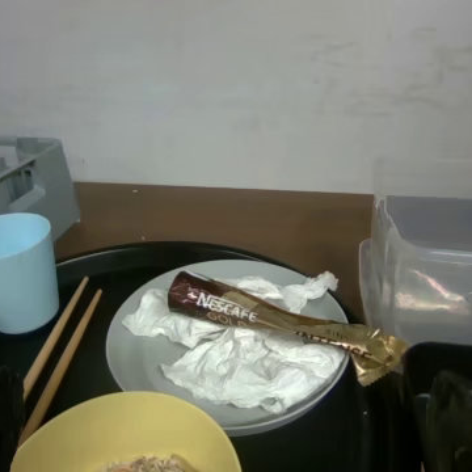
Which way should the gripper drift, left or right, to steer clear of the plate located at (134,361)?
right
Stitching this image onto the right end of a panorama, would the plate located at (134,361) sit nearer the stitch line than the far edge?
yes
